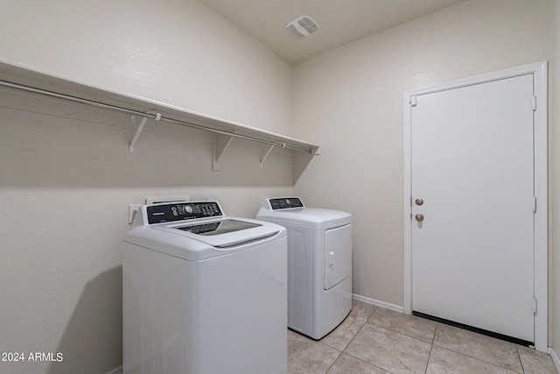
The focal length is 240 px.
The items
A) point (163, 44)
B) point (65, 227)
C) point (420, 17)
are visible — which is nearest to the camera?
point (65, 227)

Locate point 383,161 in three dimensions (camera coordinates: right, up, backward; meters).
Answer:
(0.99, 0.24, -2.29)

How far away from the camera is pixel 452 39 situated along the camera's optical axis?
1.96 meters

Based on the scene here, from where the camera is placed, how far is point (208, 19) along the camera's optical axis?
196 cm

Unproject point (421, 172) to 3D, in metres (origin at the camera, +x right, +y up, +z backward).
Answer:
(1.24, 0.12, -2.10)

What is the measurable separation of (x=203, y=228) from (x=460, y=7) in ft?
8.49

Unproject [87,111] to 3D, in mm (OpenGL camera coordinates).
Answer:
(-1054, 411, -1309)

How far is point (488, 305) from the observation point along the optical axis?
1.83 meters

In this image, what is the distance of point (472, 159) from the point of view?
1.89m

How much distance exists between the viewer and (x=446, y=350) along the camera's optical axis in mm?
1665

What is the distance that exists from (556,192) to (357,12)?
1.97 m

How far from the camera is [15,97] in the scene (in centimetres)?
109

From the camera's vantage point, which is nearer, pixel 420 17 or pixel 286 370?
pixel 286 370

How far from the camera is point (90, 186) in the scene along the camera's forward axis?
1325 millimetres

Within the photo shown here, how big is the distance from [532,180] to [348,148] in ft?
4.56

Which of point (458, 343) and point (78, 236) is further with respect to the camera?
point (458, 343)

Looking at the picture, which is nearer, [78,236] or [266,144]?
[78,236]

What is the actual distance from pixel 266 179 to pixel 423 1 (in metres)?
2.01

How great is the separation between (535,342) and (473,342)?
0.37 metres

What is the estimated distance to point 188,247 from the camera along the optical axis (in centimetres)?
95

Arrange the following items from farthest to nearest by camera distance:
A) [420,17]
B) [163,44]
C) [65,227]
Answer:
[420,17]
[163,44]
[65,227]

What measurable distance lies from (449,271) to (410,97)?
1522mm

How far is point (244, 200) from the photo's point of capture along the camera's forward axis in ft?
7.45
